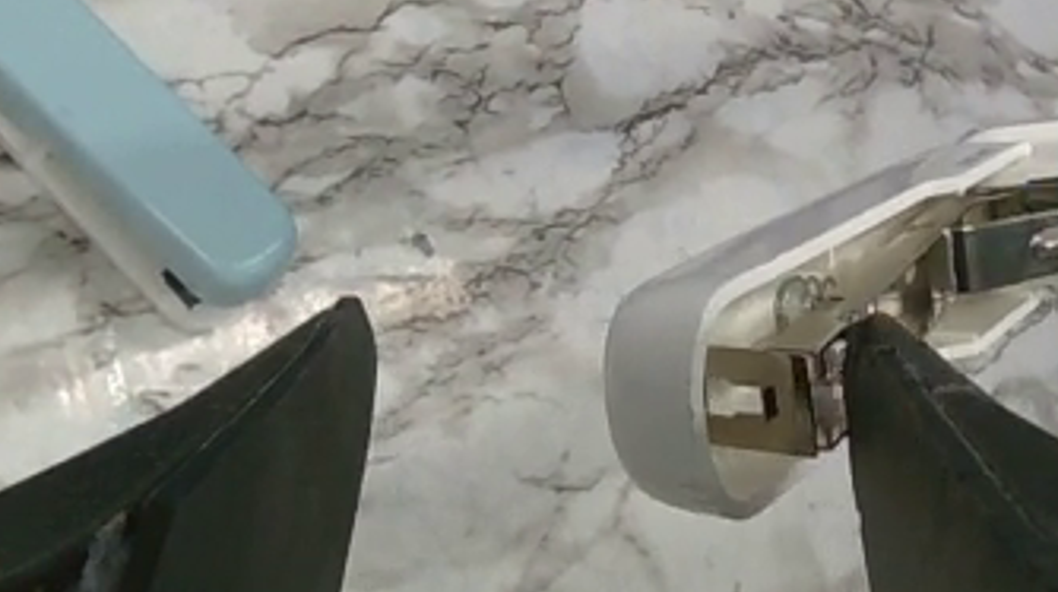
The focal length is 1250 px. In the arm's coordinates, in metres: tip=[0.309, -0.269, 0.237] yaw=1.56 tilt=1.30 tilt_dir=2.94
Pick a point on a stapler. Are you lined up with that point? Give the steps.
Stapler: at (948, 242)
Spot straight below the gripper: (153, 507)
Error right in the picture ≈ 0.060 m
Error up in the picture ≈ 0.024 m
Picture right, in the arm's axes = (cos(yaw), sin(yaw)) = (cos(1.56), sin(1.56)) = (0.011, 1.000)
Picture up, in the arm's axes = (-sin(yaw), cos(yaw)) = (-1.000, 0.011)
Move = error right * picture right + error up * picture up = 0.060 * (0.011, 1.000) + 0.024 * (-1.000, 0.011) = (-0.023, 0.060) m
Target = tip + move = (0.309, -0.269) + (-0.023, 0.060) = (0.286, -0.209) m
Length of the move = sqrt((-0.023)^2 + 0.060^2) = 0.064 m
Lined up (within 0.02 m)? 0.064 >= 0.02, so no
